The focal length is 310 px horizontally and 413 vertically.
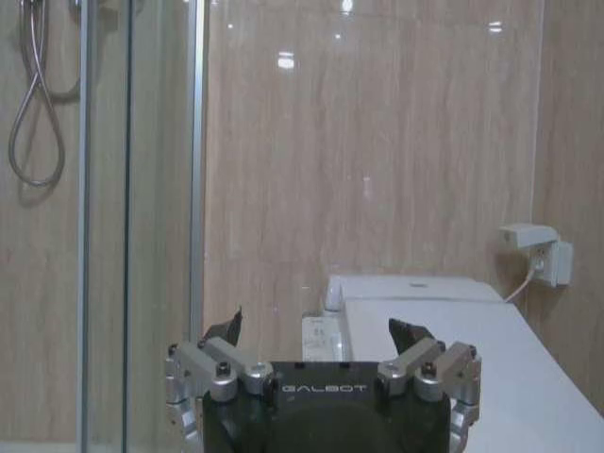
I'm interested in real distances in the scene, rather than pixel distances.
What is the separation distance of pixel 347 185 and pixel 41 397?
1033 mm

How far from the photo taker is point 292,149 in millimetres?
908

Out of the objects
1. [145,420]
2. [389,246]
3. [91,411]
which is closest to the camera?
[91,411]

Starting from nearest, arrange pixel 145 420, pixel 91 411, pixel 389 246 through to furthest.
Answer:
pixel 91 411 < pixel 145 420 < pixel 389 246

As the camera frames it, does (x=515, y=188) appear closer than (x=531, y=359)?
No

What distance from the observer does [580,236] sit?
819mm

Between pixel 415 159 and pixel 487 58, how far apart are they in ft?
1.161

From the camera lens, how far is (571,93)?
34.10 inches

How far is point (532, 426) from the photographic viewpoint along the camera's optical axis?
49.4 cm

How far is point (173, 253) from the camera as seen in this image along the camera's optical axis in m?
0.795

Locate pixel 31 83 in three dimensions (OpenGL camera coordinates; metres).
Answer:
(-0.795, 0.333, -0.889)

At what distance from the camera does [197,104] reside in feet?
2.762

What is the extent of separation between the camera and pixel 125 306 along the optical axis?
0.572m

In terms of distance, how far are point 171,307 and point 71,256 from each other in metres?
0.387

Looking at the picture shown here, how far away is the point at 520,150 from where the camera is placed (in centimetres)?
96.8

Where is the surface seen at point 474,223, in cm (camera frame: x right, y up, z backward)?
(53.1, 2.8, -95.3)

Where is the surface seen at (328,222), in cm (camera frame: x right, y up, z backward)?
(7.2, 2.8, -91.5)

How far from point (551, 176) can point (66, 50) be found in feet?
4.934

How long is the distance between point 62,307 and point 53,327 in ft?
0.176

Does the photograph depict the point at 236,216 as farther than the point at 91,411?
Yes

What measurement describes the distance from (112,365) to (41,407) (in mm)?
622

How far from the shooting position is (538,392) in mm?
534

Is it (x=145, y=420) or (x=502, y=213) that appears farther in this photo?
(x=502, y=213)
